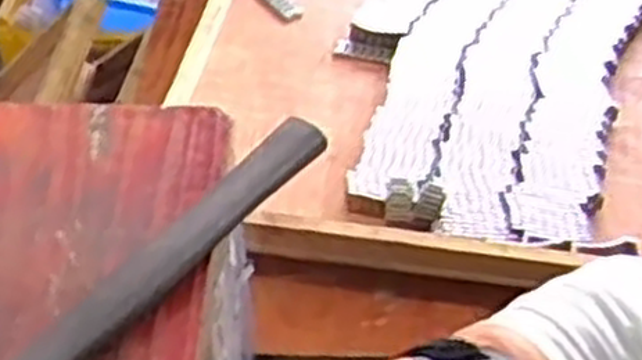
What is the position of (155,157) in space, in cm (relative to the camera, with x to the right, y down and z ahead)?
(-8.1, -1.1, 51.1)

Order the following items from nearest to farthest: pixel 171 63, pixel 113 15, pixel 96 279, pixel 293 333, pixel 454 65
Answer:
pixel 96 279 → pixel 293 333 → pixel 454 65 → pixel 171 63 → pixel 113 15

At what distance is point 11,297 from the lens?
0.461 metres

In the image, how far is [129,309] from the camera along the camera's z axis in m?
0.434

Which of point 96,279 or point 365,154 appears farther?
point 365,154

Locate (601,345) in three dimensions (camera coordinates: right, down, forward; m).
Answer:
(0.097, 0.057, 0.367)

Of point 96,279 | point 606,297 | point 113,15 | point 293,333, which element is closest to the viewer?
point 606,297

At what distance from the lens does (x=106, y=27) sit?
1256 millimetres

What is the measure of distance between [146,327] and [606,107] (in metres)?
0.481

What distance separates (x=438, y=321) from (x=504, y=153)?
0.134 m

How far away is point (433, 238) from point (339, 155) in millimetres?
121

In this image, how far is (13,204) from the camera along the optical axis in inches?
19.34

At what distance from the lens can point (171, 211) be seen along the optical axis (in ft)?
1.611

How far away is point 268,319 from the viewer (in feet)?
2.361

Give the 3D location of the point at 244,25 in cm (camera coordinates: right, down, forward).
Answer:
(-6.6, -13.3, 88.9)

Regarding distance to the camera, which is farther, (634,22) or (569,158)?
(634,22)

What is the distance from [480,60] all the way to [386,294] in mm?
217

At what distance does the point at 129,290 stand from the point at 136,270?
0.42 inches

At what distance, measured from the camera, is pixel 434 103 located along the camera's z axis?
0.798 metres

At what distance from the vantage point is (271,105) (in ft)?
2.670

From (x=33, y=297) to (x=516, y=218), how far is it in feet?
1.192

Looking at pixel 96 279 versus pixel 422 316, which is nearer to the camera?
pixel 96 279

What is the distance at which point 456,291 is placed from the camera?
0.728m
